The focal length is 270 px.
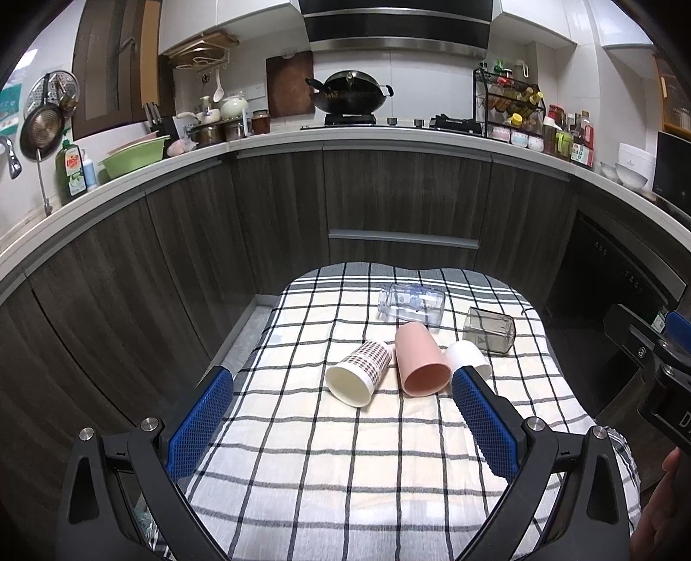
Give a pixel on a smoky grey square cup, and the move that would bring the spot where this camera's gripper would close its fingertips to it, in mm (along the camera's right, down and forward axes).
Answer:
(490,330), offset (273, 36, 297)

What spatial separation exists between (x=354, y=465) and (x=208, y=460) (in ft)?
0.616

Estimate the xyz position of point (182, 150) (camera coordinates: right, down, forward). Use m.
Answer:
(-0.746, -0.665, 0.947)

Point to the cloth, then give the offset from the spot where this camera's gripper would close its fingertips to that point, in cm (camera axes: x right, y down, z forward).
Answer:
[346,453], offset (0.6, 17.4, 16.7)

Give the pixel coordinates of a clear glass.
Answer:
(413, 304)

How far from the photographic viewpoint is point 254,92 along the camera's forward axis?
3.707 ft

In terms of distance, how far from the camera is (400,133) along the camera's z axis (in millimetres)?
726

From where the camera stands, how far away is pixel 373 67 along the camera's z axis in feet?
3.266

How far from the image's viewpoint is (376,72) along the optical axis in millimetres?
1011

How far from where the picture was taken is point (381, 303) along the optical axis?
0.523m

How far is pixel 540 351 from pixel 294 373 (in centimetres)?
46.9

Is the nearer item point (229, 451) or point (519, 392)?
point (229, 451)

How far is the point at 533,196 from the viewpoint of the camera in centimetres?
74.6

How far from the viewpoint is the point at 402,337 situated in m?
0.406

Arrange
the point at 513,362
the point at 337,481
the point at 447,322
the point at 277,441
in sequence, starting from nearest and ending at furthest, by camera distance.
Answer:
the point at 337,481 < the point at 277,441 < the point at 513,362 < the point at 447,322

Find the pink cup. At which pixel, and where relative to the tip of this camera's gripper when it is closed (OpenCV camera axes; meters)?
(421, 360), offset (0.108, 0.058, 0.209)

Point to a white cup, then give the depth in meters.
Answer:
(361,371), 0.336 meters

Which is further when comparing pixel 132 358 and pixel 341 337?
pixel 132 358

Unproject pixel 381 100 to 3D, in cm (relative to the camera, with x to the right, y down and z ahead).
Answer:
(16.4, -80.4, 88.7)

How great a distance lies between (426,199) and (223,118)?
1158 millimetres

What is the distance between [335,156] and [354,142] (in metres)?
0.083

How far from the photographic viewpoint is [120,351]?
48.8 centimetres
